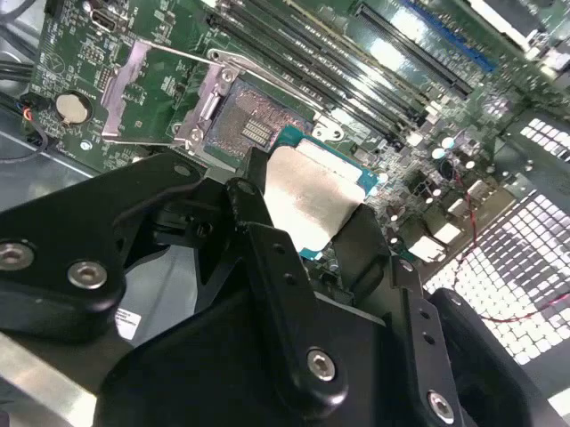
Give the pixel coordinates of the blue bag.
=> I can't see the blue bag here.
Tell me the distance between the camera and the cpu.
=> Roughly 147 mm from the viewpoint.
